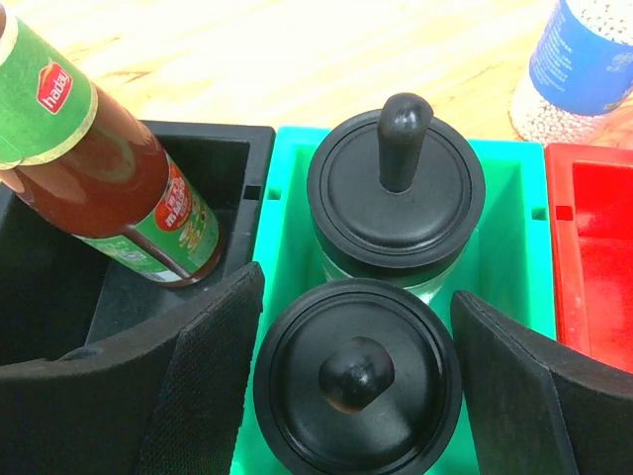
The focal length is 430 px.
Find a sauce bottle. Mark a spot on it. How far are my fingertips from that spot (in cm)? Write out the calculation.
Where the fingertips would meet: at (355, 295), depth ≈ 14.9 cm
Sauce bottle: at (62, 143), depth ≈ 13.1 cm
Ahead = object depth − fingertip depth = 13.1 − 14.9 = -1.8 cm
Right of the fingertips ≈ -9.1 cm
Down from the fingertips ≈ -4.9 cm
Distance = √(ahead² + right² + down²) = √((-1.8)² + (-9.1)² + (-4.9)²) = 10.5 cm
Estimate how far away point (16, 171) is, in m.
0.133
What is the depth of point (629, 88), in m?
0.222
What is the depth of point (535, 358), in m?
0.086
